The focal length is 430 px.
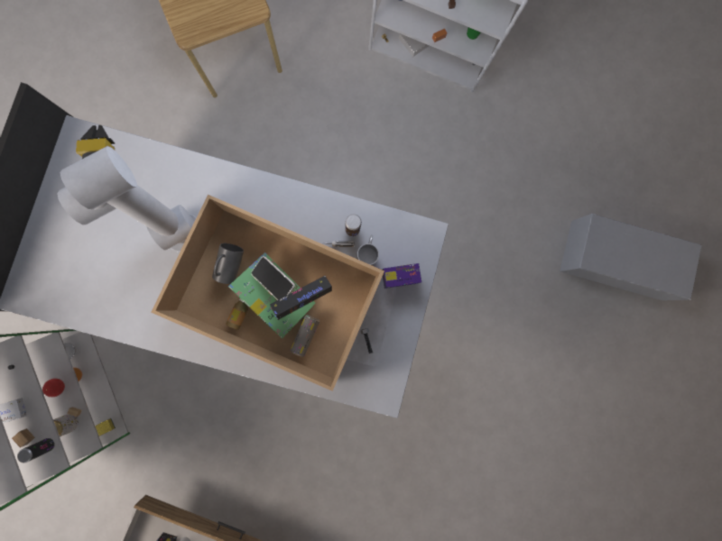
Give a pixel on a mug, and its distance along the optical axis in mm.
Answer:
[227,263], 1393 mm

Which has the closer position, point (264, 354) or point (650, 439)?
point (264, 354)

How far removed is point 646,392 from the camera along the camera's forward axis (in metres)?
2.308

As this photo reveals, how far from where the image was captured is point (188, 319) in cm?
139.0

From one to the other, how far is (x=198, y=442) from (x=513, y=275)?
6.130 feet

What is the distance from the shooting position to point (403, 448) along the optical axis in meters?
2.228

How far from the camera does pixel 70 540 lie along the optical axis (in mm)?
2121

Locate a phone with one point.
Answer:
(273, 279)

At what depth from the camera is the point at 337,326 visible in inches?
58.53

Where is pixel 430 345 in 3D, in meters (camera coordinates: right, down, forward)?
(0.371, 0.400, 2.280)

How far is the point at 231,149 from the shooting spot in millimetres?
2324

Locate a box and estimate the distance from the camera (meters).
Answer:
(300, 298), 1.334 meters

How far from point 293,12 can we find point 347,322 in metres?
1.897

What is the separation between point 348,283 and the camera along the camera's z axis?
1.501m

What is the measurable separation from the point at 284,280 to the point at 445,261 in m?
1.190

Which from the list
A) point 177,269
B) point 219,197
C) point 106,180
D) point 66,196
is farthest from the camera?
point 219,197

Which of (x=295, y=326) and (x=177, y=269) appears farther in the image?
(x=295, y=326)

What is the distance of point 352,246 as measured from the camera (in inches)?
59.24

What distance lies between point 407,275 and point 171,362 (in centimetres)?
144.9

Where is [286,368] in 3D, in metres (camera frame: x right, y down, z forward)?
(-0.226, 0.297, 1.304)

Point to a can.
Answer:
(353,224)
